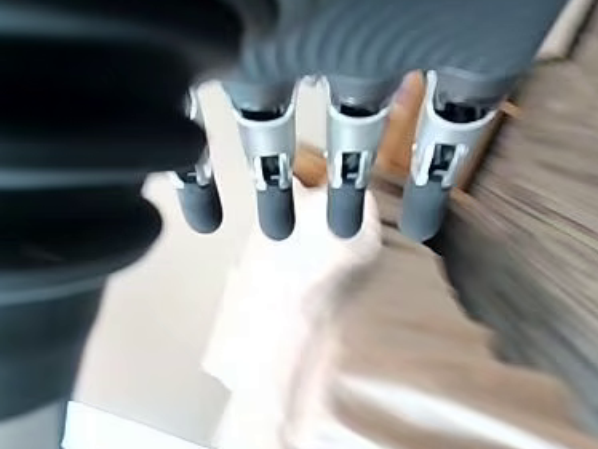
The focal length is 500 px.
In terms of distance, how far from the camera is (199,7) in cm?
6.5

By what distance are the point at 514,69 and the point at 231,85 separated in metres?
0.061

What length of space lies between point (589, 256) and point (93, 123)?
3.441 ft

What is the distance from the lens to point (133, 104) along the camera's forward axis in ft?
0.215

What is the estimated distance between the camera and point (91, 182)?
0.066 metres

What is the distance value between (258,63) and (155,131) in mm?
32

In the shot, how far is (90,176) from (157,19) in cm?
2.0

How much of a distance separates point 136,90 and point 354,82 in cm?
6.9

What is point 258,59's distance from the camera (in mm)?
92

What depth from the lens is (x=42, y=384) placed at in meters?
0.077

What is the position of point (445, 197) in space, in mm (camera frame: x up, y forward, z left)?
(8, 165, -46)

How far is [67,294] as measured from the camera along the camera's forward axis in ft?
0.234

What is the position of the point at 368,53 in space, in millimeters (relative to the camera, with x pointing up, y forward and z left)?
(28, 93, -12)

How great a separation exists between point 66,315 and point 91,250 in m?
0.012

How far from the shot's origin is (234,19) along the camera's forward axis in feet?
0.231

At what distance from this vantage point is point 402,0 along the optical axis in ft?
0.273

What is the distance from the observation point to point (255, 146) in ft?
0.512

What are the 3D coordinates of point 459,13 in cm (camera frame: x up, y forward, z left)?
(3.2, 8.7, -2.5)
